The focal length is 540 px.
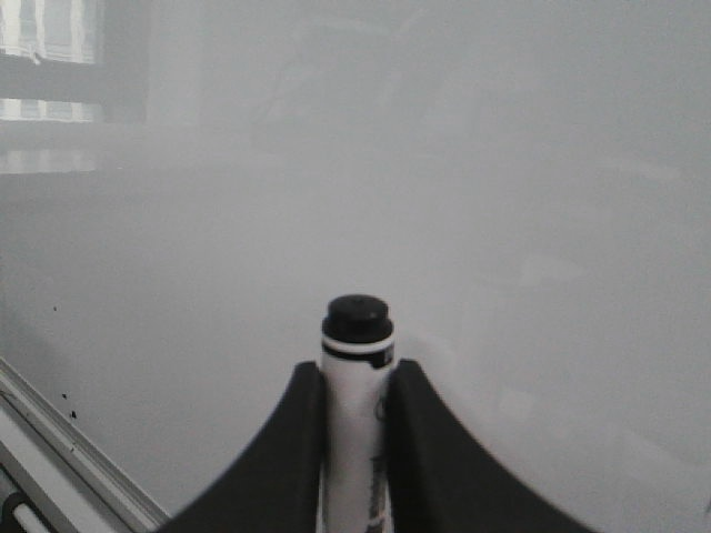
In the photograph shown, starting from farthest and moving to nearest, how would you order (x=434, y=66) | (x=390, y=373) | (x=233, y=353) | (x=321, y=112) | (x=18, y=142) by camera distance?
(x=18, y=142), (x=233, y=353), (x=321, y=112), (x=434, y=66), (x=390, y=373)

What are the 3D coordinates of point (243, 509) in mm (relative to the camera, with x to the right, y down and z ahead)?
(-14, 31, 66)

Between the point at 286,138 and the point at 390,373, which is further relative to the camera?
the point at 286,138

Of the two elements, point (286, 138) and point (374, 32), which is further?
point (286, 138)

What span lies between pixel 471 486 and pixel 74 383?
26.9 cm

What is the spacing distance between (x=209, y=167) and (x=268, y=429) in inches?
5.08

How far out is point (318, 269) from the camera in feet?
0.56

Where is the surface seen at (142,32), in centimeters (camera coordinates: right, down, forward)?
(-8.2, -8.4, 20.7)

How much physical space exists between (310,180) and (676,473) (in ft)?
0.39

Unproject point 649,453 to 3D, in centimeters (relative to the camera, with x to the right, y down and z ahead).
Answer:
(6.2, 4.3, 11.8)

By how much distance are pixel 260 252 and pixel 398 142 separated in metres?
0.07

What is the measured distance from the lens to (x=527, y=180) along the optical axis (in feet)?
0.41

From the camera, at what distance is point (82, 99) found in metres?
0.24

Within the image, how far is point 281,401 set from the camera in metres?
0.10

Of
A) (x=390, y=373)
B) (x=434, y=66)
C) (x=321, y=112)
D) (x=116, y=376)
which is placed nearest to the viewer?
(x=390, y=373)

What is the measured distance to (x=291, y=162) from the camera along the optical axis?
170 millimetres

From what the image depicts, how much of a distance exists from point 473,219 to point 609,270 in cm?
3.3

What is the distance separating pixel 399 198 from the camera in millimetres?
147

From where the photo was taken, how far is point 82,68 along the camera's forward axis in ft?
0.78

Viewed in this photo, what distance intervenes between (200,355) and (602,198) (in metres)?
0.16

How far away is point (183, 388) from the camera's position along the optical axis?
0.22 metres

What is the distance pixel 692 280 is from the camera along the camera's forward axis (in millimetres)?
108

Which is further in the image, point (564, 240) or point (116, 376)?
point (116, 376)
